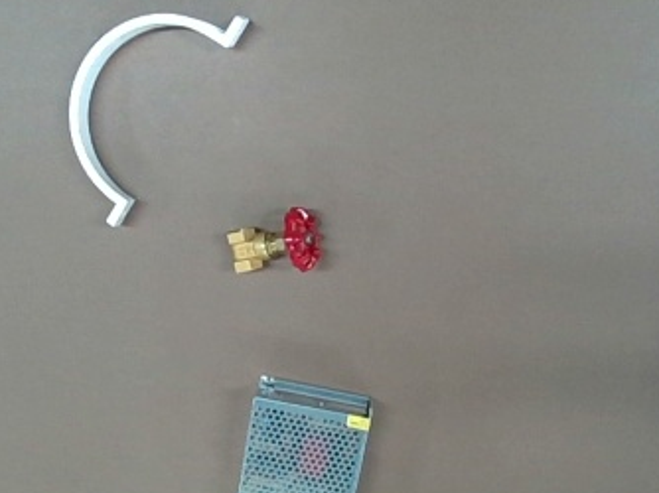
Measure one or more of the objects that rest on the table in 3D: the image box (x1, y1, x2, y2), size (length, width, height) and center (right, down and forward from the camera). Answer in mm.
1. white curved plastic handle: [69, 14, 249, 227], [195, 96, 24], [-157, -124, 623] mm
2. brass valve: [227, 207, 322, 274], [72, 47, 47], [-44, -4, 623] mm

